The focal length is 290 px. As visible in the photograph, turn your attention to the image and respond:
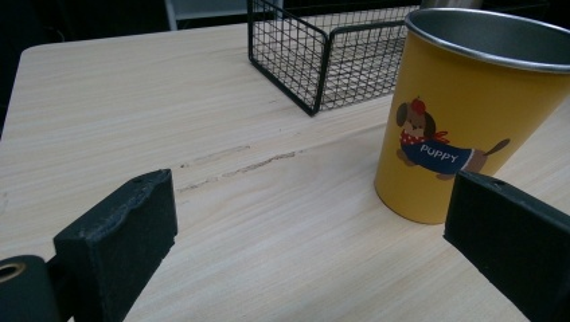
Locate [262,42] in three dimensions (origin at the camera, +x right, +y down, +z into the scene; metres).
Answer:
(-0.030, -0.172, 0.421)

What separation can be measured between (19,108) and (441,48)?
0.342 metres

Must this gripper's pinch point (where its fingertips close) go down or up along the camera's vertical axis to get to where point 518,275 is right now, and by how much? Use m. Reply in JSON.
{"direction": "down", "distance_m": 0.021}

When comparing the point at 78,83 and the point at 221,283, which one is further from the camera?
the point at 78,83

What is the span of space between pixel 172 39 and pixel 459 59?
0.404m

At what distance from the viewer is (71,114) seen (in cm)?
26.1

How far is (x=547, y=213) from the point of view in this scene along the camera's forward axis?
0.063 meters

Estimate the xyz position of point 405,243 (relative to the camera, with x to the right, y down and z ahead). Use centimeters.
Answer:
(7.3, 5.0, 17.4)

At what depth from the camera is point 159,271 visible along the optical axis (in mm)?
153

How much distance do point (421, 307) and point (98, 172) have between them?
222 mm

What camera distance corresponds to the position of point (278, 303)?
0.144 m

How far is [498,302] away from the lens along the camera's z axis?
0.149 metres

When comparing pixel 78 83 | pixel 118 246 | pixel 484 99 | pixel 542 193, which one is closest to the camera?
pixel 118 246

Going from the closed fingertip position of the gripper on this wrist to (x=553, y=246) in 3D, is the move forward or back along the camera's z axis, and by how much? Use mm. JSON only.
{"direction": "back", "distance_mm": 52}

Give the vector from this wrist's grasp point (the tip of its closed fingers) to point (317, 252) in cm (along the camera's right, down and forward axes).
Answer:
(0.9, 4.6, 5.4)

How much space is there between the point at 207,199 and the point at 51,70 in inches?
11.09

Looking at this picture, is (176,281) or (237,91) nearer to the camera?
(176,281)

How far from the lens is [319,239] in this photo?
174mm

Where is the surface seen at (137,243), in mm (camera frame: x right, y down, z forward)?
(-35, 20, 69)

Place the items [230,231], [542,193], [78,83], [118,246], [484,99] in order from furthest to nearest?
1. [78,83]
2. [542,193]
3. [230,231]
4. [484,99]
5. [118,246]

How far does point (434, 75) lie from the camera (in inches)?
5.12

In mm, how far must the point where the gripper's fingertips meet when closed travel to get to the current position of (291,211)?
81

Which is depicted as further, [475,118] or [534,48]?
[534,48]

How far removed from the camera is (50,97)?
11.17 inches

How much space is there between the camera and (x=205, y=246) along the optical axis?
16.7 centimetres

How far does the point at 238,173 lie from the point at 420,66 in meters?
0.135
